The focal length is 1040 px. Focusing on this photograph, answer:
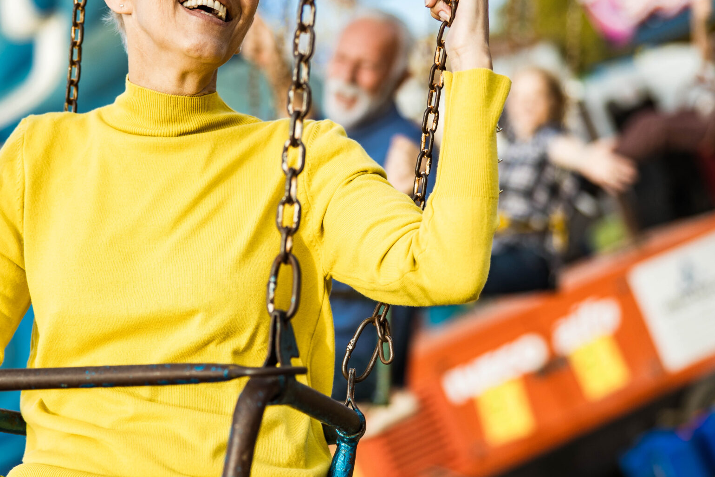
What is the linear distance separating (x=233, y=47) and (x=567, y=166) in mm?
2835

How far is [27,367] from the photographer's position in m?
1.15

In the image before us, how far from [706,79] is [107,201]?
7824 mm

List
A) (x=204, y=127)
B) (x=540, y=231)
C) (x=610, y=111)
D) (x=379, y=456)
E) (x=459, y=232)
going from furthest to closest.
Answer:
(x=610, y=111), (x=379, y=456), (x=540, y=231), (x=204, y=127), (x=459, y=232)

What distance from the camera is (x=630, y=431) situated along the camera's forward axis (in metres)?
6.78

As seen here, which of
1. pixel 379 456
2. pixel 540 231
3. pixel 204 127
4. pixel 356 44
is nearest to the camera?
pixel 204 127

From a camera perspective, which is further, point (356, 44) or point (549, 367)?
point (549, 367)

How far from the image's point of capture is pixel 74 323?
129 centimetres

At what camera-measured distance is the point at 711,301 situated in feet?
22.9

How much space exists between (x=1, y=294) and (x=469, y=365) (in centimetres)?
510

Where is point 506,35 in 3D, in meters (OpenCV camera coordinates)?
(2.35, -3.20, 16.43)

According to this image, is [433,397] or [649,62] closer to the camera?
[433,397]

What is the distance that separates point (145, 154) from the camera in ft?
4.49

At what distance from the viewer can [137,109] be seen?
1.40 m

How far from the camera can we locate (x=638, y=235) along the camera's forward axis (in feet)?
25.9

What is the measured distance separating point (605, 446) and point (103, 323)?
19.2 feet

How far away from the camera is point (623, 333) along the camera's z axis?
6752 millimetres

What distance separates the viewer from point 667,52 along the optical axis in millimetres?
11766

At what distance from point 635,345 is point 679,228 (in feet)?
3.12

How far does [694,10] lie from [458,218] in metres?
9.84

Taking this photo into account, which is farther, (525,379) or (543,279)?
(525,379)

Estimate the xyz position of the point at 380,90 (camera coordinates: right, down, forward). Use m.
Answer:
(0.06, -0.41, 2.85)

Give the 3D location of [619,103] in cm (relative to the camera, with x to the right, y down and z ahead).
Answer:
(295, -152, 1185)
